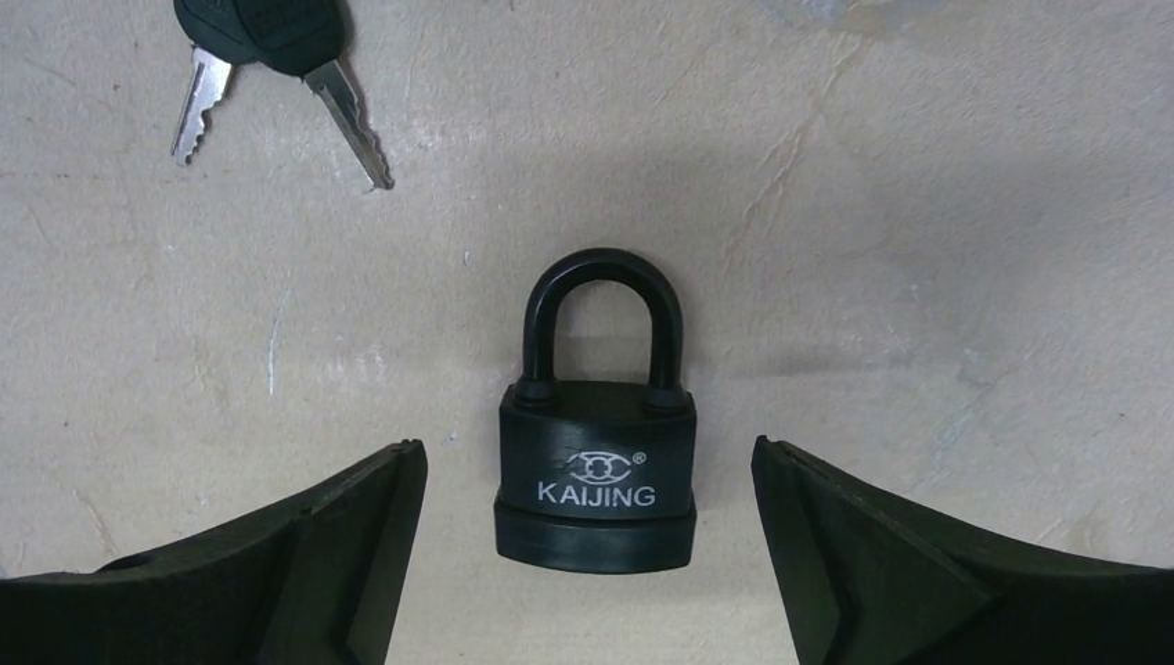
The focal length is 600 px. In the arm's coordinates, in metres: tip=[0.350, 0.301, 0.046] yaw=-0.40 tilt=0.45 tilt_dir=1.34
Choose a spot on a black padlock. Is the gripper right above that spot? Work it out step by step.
Black padlock: at (595, 471)
Going straight down, the gripper lands at: (591, 465)
Error right in the picture: about 0.001 m
Error up in the picture: about -0.002 m
Picture right, in the arm's axes = (cos(yaw), sin(yaw)) = (cos(-0.40), sin(-0.40)) = (0.921, -0.389)
Picture up, in the arm's axes = (-sin(yaw), cos(yaw)) = (0.389, 0.921)
Move = error right * picture right + error up * picture up = 0.001 * (0.921, -0.389) + (-0.002) * (0.389, 0.921) = (0.000, -0.002) m
Goal = tip + move = (0.350, 0.301) + (0.000, -0.002) = (0.350, 0.299) m
Length of the move = sqrt(0.000^2 + (-0.002)^2) = 0.002 m
Lined up (within 0.02 m)? 0.002 < 0.02, so yes
